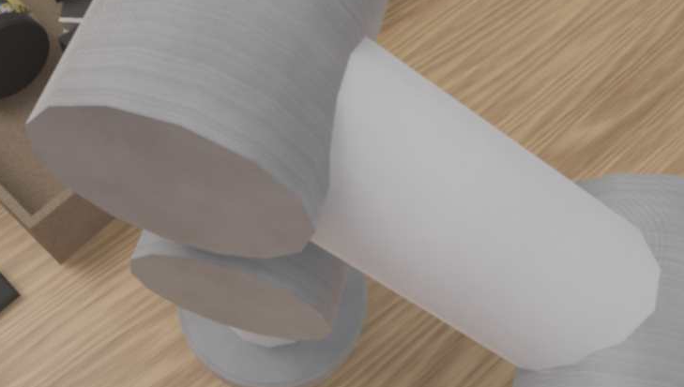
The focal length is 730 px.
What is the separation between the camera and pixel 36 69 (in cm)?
63.8

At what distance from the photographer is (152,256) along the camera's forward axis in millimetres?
345

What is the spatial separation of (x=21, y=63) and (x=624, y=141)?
53.4 cm

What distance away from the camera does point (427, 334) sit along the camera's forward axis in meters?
0.58

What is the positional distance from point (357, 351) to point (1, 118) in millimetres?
369

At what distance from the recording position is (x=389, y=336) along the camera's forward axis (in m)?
0.57

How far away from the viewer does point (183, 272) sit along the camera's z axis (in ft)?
1.16

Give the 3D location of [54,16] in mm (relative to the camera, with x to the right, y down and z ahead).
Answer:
(-271, -167, 684)

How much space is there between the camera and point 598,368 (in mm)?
302

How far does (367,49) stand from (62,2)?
1.678 feet

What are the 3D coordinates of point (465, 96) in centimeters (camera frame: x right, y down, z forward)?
(11.4, -9.0, 67.6)

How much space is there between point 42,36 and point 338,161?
0.45 m

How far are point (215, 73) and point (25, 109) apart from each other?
0.48 meters

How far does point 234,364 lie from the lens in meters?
0.52

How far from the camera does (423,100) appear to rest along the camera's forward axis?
0.924ft

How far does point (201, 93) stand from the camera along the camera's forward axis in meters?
0.23

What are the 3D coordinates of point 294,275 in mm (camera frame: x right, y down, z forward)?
(-22, 39, 340)
